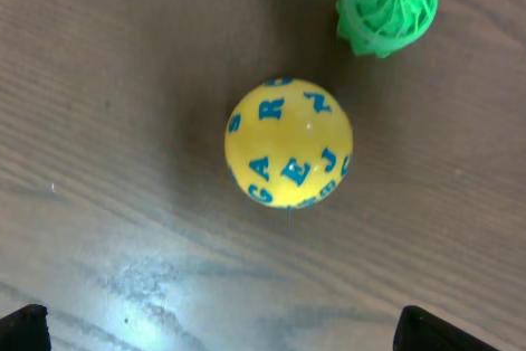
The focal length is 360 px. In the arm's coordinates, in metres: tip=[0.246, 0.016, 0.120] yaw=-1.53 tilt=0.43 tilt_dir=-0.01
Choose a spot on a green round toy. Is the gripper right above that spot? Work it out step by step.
Green round toy: at (384, 21)
Going straight down, the gripper lands at: (211, 246)
Error right in the image: about 0.093 m
Error up in the image: about 0.128 m
Image right, in the arm's axes = (cos(yaw), sin(yaw)) = (cos(-1.53), sin(-1.53)) = (0.041, -0.999)
Image up, in the arm's axes = (-sin(yaw), cos(yaw)) = (0.999, 0.041)
Move = error right * image right + error up * image up = 0.093 * (0.041, -0.999) + 0.128 * (0.999, 0.041) = (0.132, -0.088) m
Target = tip + move = (0.246, 0.016) + (0.132, -0.088) = (0.378, -0.072) m
Distance to move = sqrt(0.132^2 + (-0.088)^2) = 0.159 m
Lined up (within 0.02 m)? 0.159 >= 0.02, so no
